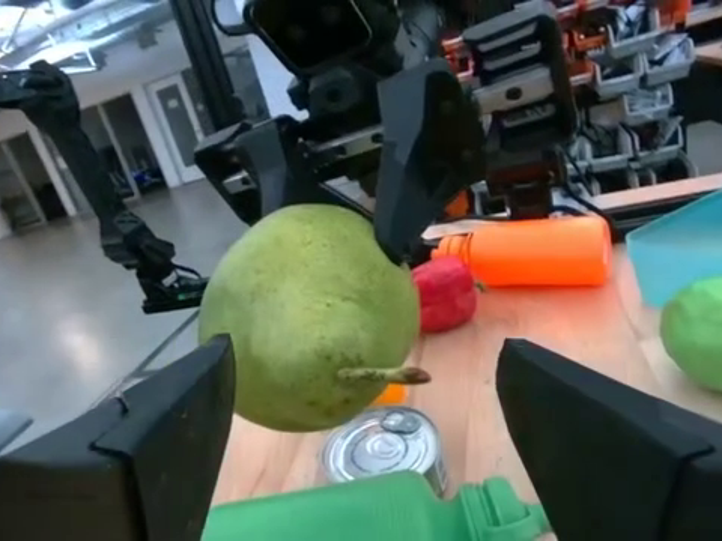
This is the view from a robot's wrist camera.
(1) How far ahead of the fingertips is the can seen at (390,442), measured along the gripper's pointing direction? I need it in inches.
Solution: 7.2
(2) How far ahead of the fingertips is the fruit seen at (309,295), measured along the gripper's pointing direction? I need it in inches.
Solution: 1.2
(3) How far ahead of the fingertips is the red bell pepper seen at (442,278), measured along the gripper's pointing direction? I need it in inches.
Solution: 14.4
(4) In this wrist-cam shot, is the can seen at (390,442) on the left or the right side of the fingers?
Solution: right
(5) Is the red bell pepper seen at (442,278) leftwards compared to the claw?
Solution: No.
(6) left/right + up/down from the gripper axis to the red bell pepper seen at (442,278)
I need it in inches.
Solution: 4.6 right / 4.9 down
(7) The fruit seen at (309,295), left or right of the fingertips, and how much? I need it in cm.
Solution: 1.3 left
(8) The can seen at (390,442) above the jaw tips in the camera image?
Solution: No.
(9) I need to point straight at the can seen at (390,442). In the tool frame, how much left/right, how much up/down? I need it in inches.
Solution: 1.6 right / 7.0 down
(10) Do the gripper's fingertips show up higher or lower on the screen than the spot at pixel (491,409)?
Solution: Higher.
